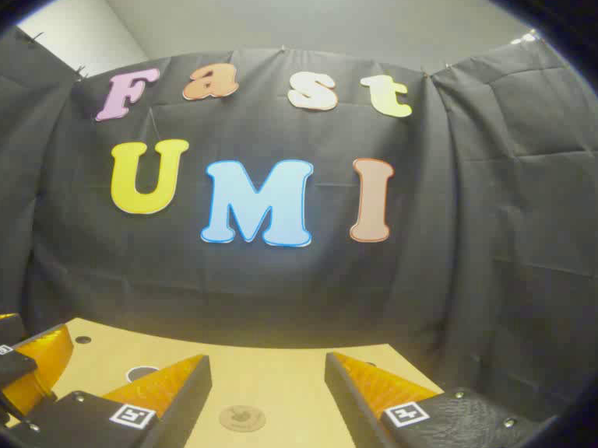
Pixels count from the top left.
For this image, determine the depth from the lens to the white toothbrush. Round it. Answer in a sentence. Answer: I can't answer that: there isn't a white toothbrush in the photo.
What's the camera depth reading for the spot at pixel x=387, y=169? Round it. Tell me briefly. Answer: About 0.86m from the camera.
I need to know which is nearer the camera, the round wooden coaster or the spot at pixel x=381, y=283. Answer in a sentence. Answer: That's the round wooden coaster.
